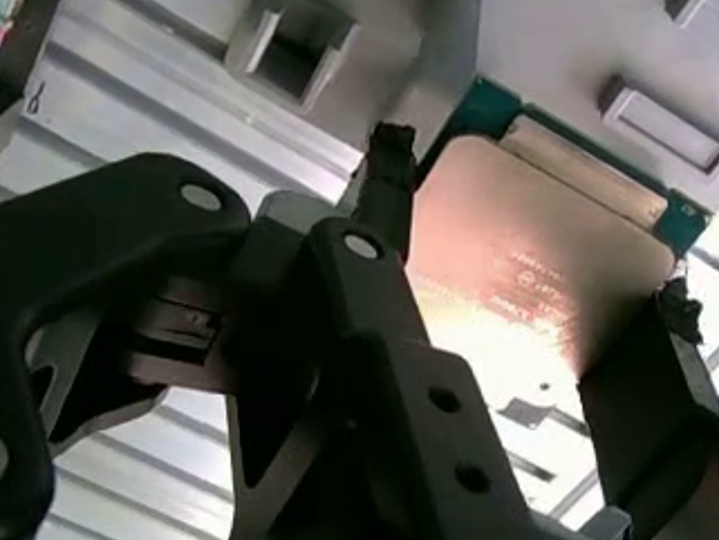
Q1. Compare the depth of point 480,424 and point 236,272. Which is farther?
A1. Point 236,272

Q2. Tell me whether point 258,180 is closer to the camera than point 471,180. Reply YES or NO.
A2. NO

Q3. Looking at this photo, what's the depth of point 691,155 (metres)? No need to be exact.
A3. About 0.37 metres

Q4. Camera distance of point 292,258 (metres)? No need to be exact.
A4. About 0.11 metres

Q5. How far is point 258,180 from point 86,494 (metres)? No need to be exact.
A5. About 0.24 metres

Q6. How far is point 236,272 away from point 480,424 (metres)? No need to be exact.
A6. About 0.04 metres

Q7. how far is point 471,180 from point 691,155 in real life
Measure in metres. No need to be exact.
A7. About 0.26 metres

